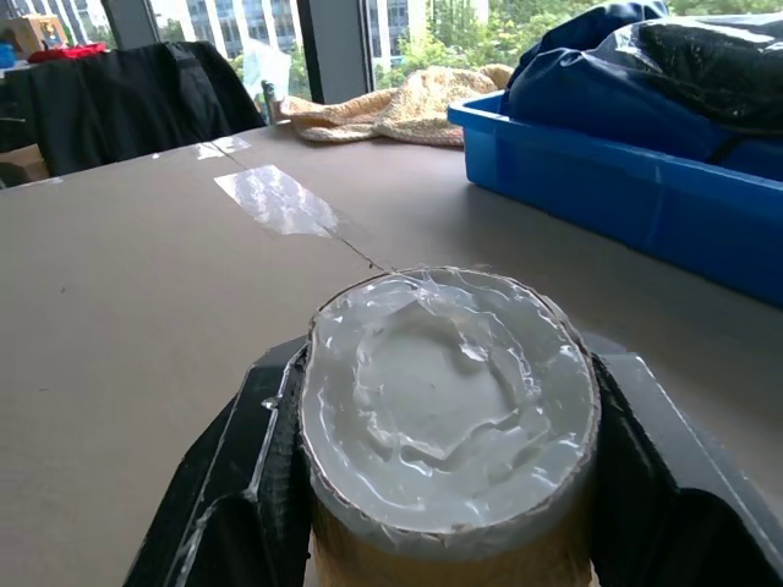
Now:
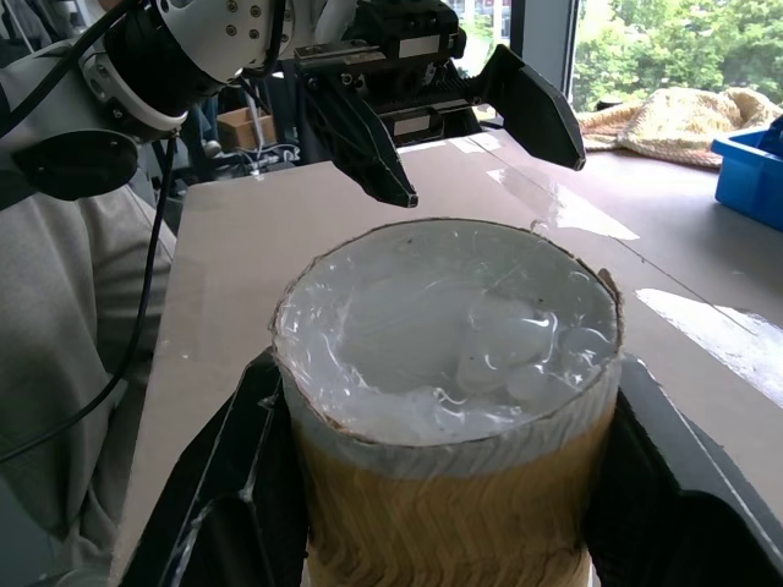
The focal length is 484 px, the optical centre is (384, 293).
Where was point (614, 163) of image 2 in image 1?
[370, 153]
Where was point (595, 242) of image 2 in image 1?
[322, 248]
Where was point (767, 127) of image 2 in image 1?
[504, 91]
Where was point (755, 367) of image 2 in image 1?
hidden
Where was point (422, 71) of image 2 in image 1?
out of view
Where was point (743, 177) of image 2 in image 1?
[484, 148]
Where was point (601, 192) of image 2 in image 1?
[344, 187]
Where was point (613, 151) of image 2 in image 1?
[371, 140]
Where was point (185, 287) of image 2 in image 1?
out of view
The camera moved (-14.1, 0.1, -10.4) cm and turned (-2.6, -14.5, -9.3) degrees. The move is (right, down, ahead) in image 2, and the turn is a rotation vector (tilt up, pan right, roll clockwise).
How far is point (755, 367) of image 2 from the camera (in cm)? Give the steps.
Match in image 1: hidden, so can't triangulate
Estimated depth ≈ 28.0 cm
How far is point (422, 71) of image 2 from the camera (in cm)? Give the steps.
Match in image 1: out of view, so can't triangulate
Estimated depth ≈ 20.6 cm
